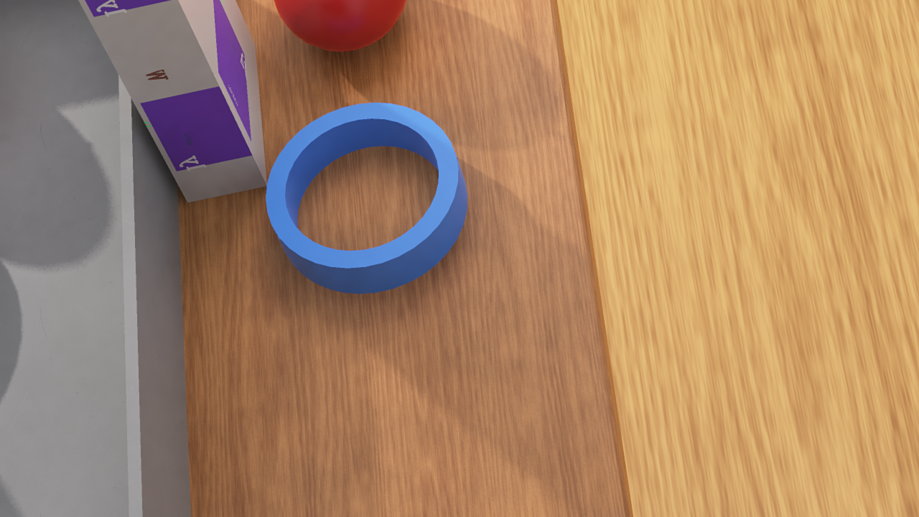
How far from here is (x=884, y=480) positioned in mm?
1645

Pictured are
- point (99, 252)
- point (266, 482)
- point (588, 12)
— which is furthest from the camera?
point (588, 12)

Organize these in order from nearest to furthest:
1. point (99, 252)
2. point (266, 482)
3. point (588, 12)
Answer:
point (266, 482), point (99, 252), point (588, 12)

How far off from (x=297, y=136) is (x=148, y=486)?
21.5 centimetres

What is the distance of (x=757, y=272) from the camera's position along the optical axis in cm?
175.8

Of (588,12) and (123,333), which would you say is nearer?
(123,333)

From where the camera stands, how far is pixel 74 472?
1.034 m

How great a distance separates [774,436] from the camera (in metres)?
1.680

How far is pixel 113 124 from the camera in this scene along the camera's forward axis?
3.733 ft

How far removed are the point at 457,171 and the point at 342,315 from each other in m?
0.088

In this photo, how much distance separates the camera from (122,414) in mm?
1045

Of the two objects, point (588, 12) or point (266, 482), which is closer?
point (266, 482)

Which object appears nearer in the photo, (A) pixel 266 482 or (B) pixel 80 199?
(A) pixel 266 482

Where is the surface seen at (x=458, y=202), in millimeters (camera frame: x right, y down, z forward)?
(-1, -27, 1056)

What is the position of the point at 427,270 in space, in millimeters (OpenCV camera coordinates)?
(-15, 6, 1058)

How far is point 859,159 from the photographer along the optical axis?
1795 mm

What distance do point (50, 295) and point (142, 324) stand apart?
115 mm

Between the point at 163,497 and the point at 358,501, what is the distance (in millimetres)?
90

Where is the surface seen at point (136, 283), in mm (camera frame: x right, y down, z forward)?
(-146, 11, 994)

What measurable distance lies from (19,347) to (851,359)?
2.667 feet

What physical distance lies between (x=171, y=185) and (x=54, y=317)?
0.088 metres

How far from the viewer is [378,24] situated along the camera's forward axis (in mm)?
1104

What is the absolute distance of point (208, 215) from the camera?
3.609ft
